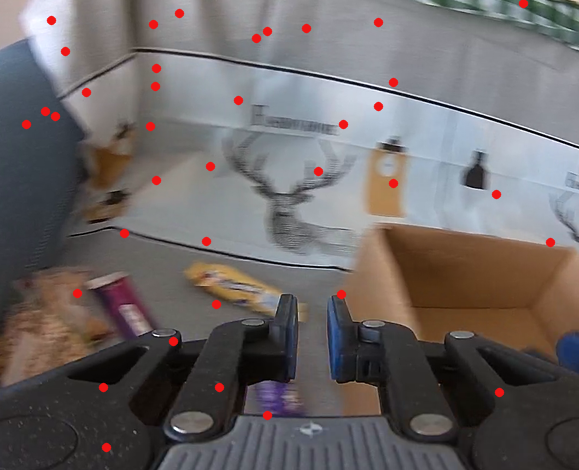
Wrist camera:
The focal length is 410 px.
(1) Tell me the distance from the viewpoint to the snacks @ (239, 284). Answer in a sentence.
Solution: I'd say 0.387 m.
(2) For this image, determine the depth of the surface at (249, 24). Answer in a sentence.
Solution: The surface at (249, 24) sits about 0.484 m away.
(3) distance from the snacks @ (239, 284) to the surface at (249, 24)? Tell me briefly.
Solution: Approximately 0.336 m.
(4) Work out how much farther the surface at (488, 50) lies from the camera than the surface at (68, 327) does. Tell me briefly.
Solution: Roughly 0.274 m.
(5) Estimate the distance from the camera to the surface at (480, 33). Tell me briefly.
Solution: Estimated at 0.529 m.
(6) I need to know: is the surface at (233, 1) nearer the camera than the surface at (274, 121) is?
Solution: yes
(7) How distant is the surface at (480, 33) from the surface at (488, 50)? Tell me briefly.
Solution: About 0.031 m, straight-line.
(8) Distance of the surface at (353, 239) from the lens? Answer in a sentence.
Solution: It's roughly 0.520 m from the lens.
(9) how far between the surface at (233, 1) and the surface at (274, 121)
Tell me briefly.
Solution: Best guess: 0.176 m.
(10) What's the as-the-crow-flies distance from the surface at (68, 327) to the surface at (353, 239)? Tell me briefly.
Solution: Close to 0.359 m.
